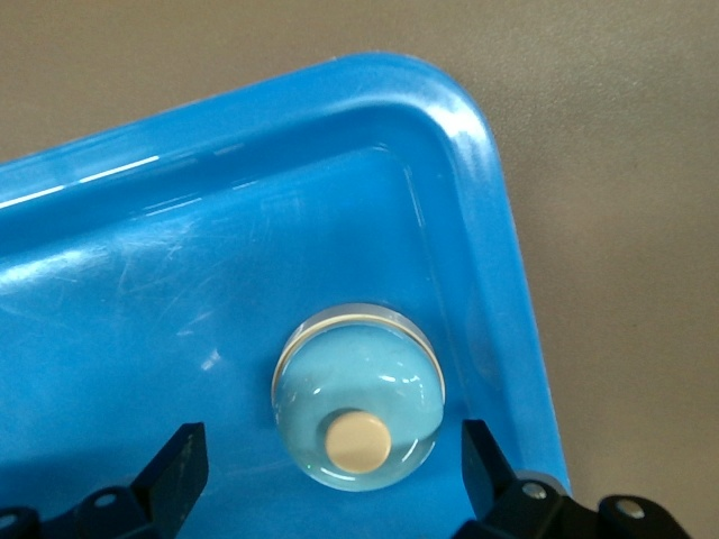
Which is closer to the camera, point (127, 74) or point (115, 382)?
point (127, 74)

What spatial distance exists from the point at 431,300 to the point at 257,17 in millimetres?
116

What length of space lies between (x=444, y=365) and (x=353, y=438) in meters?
0.053

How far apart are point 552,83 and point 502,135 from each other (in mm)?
24

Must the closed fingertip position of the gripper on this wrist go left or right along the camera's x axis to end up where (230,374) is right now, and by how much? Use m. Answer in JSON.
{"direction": "left", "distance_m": 0.041}

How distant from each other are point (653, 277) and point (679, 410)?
0.058m

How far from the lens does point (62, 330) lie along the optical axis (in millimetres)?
167

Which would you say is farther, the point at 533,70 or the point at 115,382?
the point at 115,382

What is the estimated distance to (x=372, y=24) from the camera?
0.146m

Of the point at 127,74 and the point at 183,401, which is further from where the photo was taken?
the point at 183,401

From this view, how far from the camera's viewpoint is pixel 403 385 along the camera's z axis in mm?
136

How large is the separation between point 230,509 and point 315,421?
85 mm

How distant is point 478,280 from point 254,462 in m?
0.119

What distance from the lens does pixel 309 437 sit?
13.5 centimetres

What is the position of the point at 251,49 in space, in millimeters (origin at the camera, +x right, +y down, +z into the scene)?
(-38, -76, 148)

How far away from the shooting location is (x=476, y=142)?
0.122m

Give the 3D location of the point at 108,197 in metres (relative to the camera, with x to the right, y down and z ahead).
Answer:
(-0.080, -0.023, 0.135)

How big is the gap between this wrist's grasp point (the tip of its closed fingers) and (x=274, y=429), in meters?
0.027

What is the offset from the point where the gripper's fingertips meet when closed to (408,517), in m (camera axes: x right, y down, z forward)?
(0.030, 0.045, 0.019)

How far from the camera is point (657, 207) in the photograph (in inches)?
6.22

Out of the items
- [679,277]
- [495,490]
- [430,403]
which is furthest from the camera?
[679,277]

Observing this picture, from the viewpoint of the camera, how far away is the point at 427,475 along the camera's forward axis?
17.9cm

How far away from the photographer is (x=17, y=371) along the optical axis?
0.559ft

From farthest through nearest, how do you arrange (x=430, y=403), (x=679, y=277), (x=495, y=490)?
1. (x=679, y=277)
2. (x=430, y=403)
3. (x=495, y=490)

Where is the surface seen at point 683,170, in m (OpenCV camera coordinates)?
(0.116, -0.037, 0.155)

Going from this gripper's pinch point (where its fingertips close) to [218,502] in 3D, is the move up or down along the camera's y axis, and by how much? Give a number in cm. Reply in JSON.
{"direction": "down", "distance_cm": 3.8}

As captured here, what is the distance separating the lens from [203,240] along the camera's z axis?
159mm
